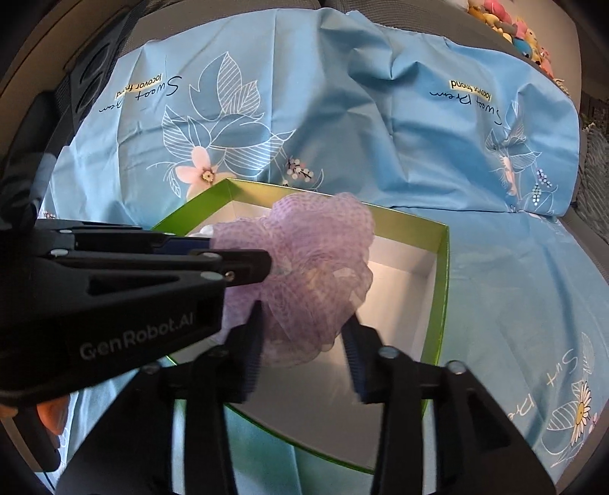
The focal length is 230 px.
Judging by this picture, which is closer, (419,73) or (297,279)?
(297,279)

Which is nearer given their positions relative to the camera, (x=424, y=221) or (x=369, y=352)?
(x=369, y=352)

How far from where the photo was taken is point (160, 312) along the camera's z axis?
0.165 feet

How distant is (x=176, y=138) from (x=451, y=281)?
389 mm

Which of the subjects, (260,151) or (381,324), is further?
(260,151)

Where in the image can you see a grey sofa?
(209, 9)

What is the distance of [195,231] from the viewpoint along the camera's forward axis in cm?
26.1

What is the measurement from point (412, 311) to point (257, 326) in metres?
0.160

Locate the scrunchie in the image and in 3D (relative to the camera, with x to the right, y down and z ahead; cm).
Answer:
[315, 267], at (0.5, 0.9, 11.6)

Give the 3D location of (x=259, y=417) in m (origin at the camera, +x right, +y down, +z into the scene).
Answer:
(-0.035, 0.124, 0.137)

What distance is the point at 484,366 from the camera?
0.487 ft

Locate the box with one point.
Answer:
(440,267)

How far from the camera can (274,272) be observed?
4.57 inches

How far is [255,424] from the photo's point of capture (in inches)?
3.21

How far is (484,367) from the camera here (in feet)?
0.486

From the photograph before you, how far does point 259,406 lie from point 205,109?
13.00 inches

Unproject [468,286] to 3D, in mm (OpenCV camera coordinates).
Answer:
(187, 44, 219)

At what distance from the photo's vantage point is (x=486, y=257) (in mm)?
249

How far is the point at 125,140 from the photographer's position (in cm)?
23.9

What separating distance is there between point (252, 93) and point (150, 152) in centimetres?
16.3
